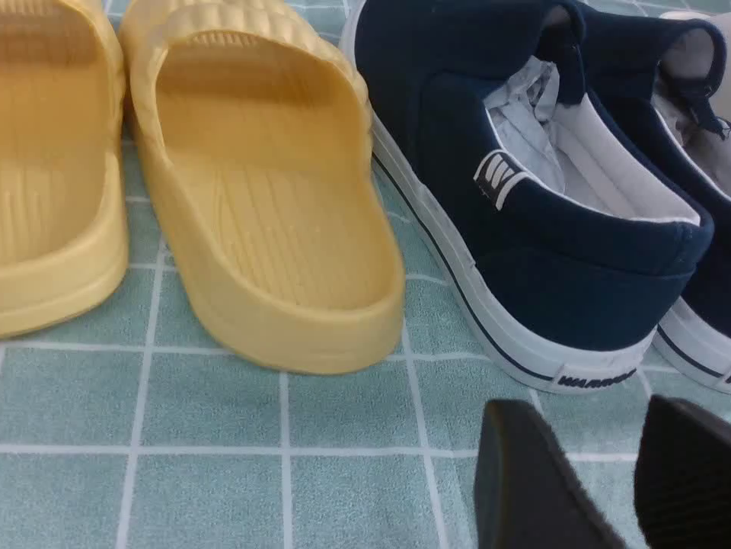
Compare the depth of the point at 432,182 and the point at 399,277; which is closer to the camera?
The point at 399,277
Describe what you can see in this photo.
Two pairs of footwear sit side by side on a green-blue surface with a grid of white lines. On the left are yellow slides, and on the right are navy shoes with white soles. Two dark gripper fingers reach in at the bottom right.
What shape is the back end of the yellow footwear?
It is rounded.
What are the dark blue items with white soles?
They are a pair of low-cut shoes.
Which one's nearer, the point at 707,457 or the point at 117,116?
The point at 707,457
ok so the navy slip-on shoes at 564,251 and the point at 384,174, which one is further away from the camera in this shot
The point at 384,174
